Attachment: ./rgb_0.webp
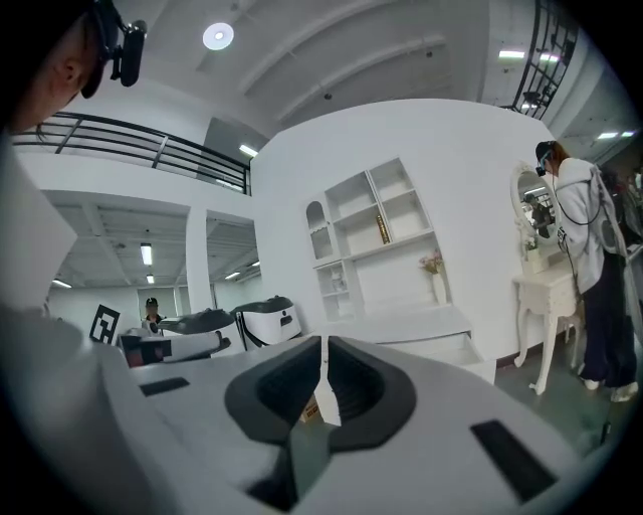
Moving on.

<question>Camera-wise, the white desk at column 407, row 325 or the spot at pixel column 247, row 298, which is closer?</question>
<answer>white desk at column 407, row 325</answer>
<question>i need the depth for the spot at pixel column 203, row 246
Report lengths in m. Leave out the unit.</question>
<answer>1.56</answer>
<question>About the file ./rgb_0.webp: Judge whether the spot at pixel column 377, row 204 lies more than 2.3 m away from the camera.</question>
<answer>no</answer>
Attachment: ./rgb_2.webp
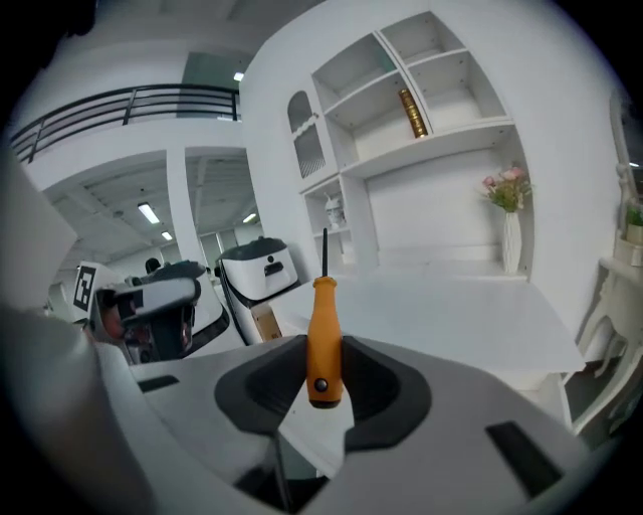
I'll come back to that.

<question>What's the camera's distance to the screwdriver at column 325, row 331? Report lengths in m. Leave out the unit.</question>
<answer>0.10</answer>
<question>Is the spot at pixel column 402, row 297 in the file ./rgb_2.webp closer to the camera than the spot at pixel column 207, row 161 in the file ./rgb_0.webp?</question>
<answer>yes</answer>
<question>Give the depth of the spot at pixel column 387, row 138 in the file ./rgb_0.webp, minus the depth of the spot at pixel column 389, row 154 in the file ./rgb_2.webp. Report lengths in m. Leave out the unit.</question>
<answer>0.72</answer>
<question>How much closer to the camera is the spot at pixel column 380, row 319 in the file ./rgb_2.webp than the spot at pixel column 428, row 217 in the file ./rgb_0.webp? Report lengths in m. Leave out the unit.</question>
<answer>0.47</answer>
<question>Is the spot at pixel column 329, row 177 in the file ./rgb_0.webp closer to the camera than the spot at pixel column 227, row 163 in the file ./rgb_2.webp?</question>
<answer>yes</answer>
